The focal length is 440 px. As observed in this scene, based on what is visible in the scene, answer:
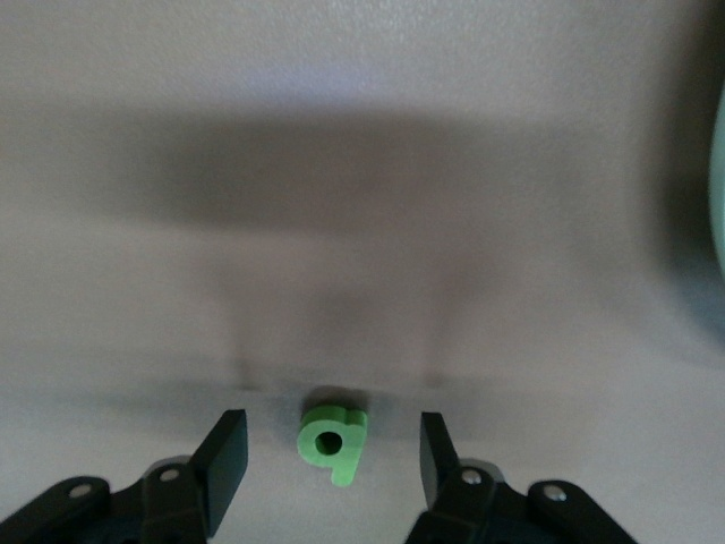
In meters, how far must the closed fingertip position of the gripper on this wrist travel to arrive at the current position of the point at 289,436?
0.02

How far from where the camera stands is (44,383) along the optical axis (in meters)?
0.15

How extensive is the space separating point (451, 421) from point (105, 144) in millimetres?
145

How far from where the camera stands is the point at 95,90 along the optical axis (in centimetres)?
11.6

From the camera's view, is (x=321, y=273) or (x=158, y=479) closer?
(x=158, y=479)

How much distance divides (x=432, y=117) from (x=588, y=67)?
4.2 centimetres

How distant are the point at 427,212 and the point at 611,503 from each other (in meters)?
0.15

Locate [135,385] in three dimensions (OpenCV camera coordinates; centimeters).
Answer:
(-8.2, 4.0, 15.6)

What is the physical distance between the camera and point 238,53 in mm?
113

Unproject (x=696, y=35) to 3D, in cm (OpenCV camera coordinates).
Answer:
(8.4, -6.0, 11.0)

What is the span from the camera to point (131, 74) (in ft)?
0.38

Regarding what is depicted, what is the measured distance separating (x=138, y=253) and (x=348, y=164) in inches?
2.78

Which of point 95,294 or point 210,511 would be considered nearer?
point 210,511

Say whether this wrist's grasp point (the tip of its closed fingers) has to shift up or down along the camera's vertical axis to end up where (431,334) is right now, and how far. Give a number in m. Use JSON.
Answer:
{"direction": "up", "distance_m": 0.039}

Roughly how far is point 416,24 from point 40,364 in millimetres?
163

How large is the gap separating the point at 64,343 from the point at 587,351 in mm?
179

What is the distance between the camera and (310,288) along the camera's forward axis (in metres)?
0.14

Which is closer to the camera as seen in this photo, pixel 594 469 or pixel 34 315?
pixel 34 315

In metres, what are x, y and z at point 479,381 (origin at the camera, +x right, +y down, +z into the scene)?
(0.041, 0.038, 0.155)

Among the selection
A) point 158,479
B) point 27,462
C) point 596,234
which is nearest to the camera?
point 158,479

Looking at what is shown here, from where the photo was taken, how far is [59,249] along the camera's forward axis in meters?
0.13

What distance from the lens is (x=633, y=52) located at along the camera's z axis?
0.367ft

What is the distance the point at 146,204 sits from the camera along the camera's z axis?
0.13 m

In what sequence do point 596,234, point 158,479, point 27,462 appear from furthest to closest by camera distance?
point 27,462 > point 596,234 > point 158,479

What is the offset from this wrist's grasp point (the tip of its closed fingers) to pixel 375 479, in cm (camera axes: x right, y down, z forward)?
(1.5, 2.3, 1.2)

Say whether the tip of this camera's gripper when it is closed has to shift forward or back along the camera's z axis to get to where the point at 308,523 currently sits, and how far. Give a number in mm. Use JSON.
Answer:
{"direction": "forward", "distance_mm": 22}

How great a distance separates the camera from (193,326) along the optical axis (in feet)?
0.48
